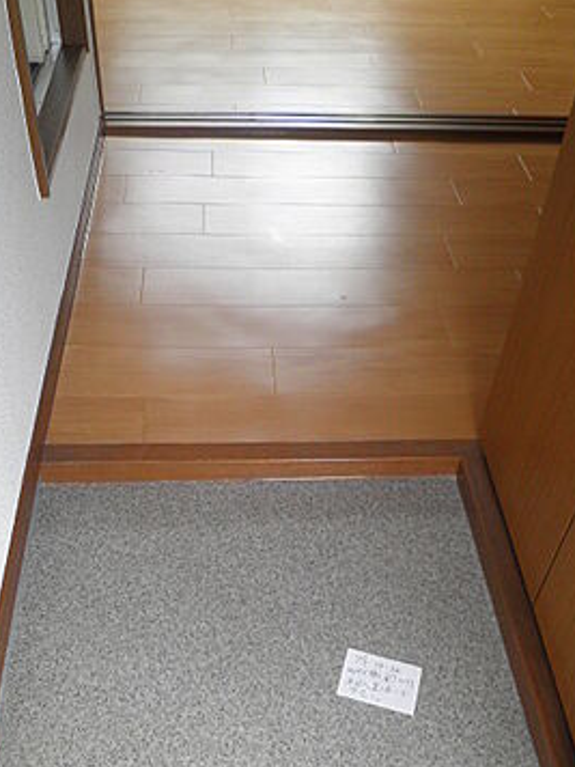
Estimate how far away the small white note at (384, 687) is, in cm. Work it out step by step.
Endpoints: (340, 672), (419, 692)
True size ≈ 12.9 cm
Apparent size = √((419 − 340)² + (692 − 672)²) = 81 px
Focal length ≈ 780 px
Distance from the camera = focal length × true size ÷ apparent size = 780 × 12.9 ÷ 81 = 124.2 cm
